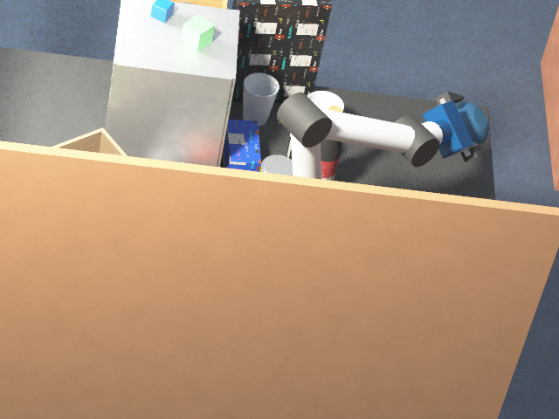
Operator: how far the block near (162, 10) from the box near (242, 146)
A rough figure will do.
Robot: 0.3 m
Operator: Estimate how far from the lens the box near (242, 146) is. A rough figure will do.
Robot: 4.3 m
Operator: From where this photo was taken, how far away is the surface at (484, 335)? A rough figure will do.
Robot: 4.0 m
